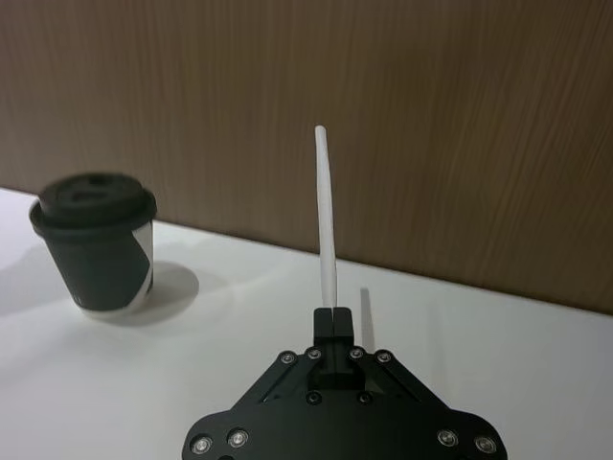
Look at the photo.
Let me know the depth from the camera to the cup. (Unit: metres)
0.267
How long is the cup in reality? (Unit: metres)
0.117
